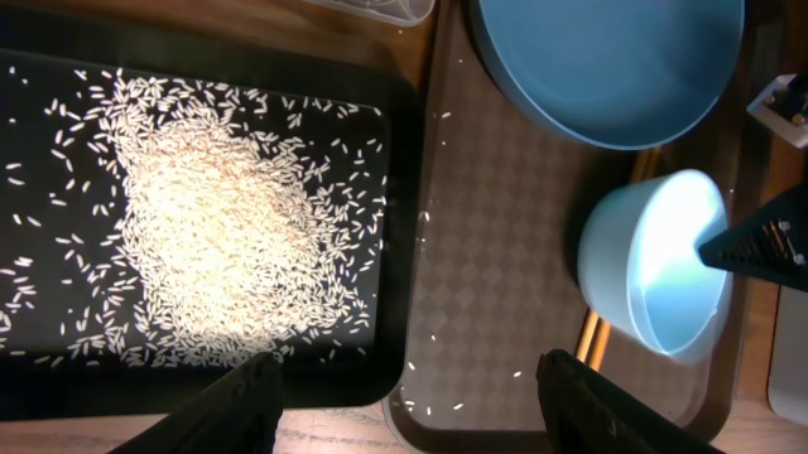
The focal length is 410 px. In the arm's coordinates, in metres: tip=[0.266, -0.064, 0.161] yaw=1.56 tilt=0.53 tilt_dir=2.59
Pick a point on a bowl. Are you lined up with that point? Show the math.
Bowl: at (654, 291)
Going straight down, the gripper lands at: (327, 279)
Offset right in the image ~ 0.236 m
Offset up in the image ~ -0.013 m
Image right, in the arm's axes = (cos(yaw), sin(yaw)) = (cos(1.56), sin(1.56)) = (0.011, 1.000)
Image up, in the arm's axes = (-sin(yaw), cos(yaw)) = (-1.000, 0.011)
Move = offset right * image right + offset up * image up = 0.236 * (0.011, 1.000) + (-0.013) * (-1.000, 0.011) = (0.016, 0.236) m
Target = tip + move = (0.266, -0.064) + (0.016, 0.236) = (0.282, 0.172) m
Distance to move = sqrt(0.016**2 + 0.236**2) = 0.237 m
Lined up (within 0.02 m)? 0.237 >= 0.02, so no
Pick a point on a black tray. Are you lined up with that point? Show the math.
Black tray: at (43, 391)
Going straight down, the gripper lands at: (327, 279)
Offset right in the image ~ -0.141 m
Offset up in the image ~ -0.051 m
Image right, in the arm's axes = (cos(yaw), sin(yaw)) = (cos(1.56), sin(1.56)) = (0.011, 1.000)
Image up, in the arm's axes = (-sin(yaw), cos(yaw)) = (-1.000, 0.011)
Move = offset right * image right + offset up * image up = -0.141 * (0.011, 1.000) + (-0.051) * (-1.000, 0.011) = (0.049, -0.142) m
Target = tip + move = (0.266, -0.064) + (0.049, -0.142) = (0.315, -0.206) m
Distance to move = sqrt(0.049**2 + (-0.142)**2) = 0.150 m
Lined up (within 0.02 m)? 0.150 >= 0.02, so no
